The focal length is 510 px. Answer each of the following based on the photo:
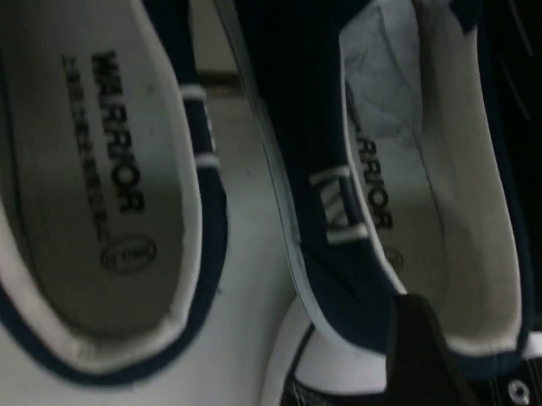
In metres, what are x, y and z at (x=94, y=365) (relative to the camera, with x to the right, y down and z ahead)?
(-0.041, 0.038, 0.121)

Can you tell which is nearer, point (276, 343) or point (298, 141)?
point (298, 141)

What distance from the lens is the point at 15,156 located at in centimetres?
16.9

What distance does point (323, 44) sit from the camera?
0.516 ft

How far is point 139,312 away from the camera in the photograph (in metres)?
0.166

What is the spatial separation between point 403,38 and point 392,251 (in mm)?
80

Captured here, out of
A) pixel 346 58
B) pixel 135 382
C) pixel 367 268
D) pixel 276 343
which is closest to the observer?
pixel 135 382

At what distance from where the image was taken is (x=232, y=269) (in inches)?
10.88

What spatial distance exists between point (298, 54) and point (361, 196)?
4.9cm

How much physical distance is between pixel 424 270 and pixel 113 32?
0.137m

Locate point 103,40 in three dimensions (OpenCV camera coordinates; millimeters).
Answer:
(-55, -53, 173)

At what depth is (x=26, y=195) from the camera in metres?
0.169

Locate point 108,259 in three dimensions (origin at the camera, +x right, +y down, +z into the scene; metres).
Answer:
(-0.053, 0.019, 0.170)

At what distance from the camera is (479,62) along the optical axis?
17.1 centimetres

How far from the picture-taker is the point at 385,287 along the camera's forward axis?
151 millimetres

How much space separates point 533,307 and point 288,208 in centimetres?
8.4

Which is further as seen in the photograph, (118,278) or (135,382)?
(118,278)

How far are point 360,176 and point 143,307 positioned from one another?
9.0 centimetres

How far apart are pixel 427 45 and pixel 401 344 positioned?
0.133 meters

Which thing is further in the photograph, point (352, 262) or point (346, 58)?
point (346, 58)

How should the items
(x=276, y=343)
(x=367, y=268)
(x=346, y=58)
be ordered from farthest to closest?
(x=276, y=343)
(x=346, y=58)
(x=367, y=268)

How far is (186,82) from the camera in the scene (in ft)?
0.457

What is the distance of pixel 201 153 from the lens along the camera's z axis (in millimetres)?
137
